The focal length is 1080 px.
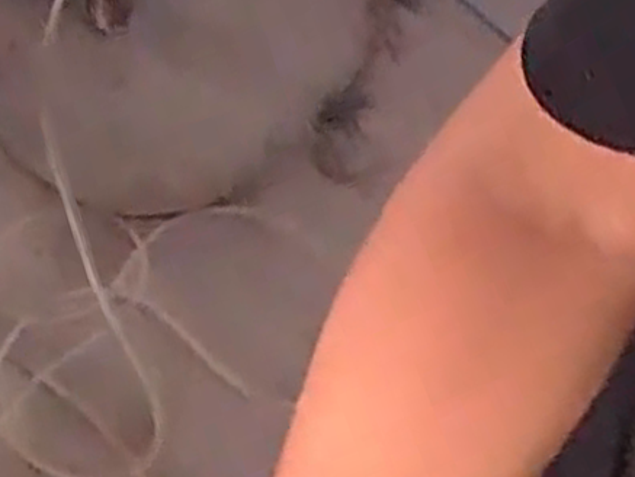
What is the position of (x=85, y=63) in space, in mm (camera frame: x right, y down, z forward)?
(-405, -307, 1847)

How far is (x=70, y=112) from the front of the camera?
1.887 meters

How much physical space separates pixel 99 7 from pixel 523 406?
143.8cm

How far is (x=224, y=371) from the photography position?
1.466 metres

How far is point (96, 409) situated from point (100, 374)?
45mm

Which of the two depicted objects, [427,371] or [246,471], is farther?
[246,471]

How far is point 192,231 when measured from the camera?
4.911ft

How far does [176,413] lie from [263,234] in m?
0.280

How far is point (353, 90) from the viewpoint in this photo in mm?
1713

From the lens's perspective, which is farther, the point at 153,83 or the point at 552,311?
the point at 153,83

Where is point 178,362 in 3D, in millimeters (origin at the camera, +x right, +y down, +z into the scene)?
(-187, 167, 1440)

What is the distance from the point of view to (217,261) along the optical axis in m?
1.492

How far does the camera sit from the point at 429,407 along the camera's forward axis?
0.380m

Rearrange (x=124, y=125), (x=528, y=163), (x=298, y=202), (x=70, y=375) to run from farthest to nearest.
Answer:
(x=124, y=125) → (x=298, y=202) → (x=70, y=375) → (x=528, y=163)

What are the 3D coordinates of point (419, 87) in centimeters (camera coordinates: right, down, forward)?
(16.2, -24.4, 177.7)

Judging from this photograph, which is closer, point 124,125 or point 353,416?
point 353,416

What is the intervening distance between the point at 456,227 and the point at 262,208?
3.855 feet

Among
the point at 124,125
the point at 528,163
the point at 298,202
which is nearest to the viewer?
the point at 528,163

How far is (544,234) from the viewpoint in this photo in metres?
0.369

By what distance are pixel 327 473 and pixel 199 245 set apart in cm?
112.4

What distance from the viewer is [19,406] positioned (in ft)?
4.394

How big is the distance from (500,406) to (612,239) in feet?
0.224

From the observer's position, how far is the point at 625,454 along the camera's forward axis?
433 mm
